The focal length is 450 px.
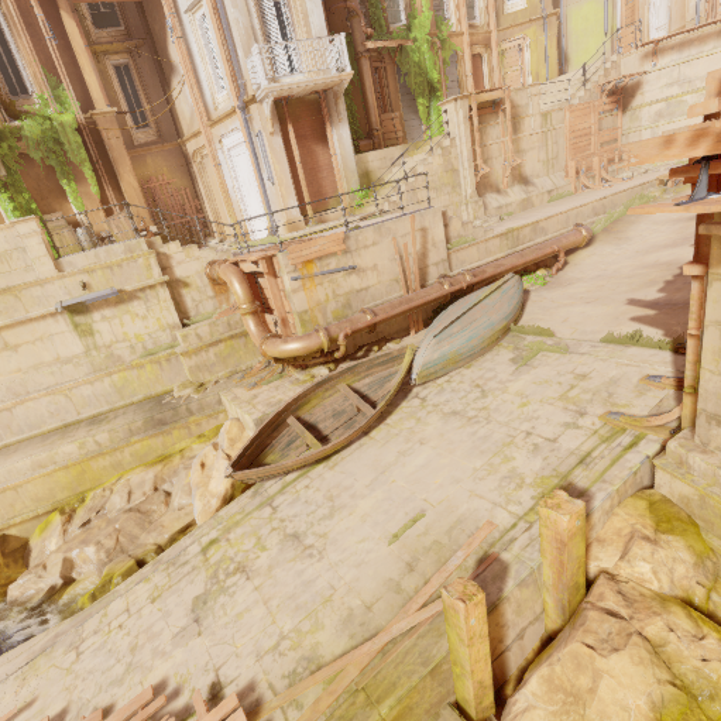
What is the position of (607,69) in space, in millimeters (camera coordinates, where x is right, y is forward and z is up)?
(10832, 21996, 12777)

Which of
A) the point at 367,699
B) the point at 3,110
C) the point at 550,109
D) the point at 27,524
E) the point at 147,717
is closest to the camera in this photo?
the point at 367,699

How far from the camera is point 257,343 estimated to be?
1252 cm

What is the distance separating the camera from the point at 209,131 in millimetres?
18110

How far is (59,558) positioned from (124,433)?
3.42 m

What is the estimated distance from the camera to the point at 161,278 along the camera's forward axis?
13212 mm

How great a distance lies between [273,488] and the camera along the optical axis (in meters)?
9.92

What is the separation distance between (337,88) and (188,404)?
12.4m

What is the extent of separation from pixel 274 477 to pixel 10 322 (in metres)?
8.69

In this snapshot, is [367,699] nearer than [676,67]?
Yes

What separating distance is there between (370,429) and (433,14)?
833 inches

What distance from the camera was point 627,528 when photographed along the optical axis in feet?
22.2

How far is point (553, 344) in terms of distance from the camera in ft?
36.1

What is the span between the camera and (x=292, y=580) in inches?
295

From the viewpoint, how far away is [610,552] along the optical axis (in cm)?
660

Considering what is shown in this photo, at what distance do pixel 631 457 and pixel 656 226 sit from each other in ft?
42.3

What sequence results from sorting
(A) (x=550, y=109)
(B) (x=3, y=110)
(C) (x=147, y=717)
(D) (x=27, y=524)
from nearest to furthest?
(C) (x=147, y=717), (D) (x=27, y=524), (B) (x=3, y=110), (A) (x=550, y=109)

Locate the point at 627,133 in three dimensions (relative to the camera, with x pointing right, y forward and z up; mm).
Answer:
(12244, 22835, 10411)

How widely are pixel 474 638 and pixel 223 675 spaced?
12.7 ft

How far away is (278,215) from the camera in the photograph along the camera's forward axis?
57.1 feet

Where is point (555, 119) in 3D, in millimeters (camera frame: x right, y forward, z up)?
(8147, 20690, 10125)

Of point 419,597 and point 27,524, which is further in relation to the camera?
point 27,524

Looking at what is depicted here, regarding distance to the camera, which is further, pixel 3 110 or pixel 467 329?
pixel 3 110
